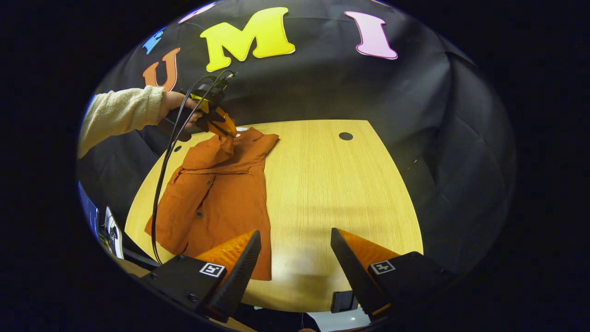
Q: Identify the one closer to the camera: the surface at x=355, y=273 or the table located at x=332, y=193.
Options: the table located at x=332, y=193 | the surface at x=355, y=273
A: the surface at x=355, y=273
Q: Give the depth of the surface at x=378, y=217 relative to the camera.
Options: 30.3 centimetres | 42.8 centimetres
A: 30.3 centimetres
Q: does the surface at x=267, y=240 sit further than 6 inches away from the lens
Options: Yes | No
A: Yes
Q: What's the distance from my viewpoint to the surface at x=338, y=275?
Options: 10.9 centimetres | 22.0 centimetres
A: 22.0 centimetres
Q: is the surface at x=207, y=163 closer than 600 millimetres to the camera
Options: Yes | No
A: Yes
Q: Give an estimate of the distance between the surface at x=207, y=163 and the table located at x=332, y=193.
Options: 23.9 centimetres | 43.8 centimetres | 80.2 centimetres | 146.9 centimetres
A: 43.8 centimetres
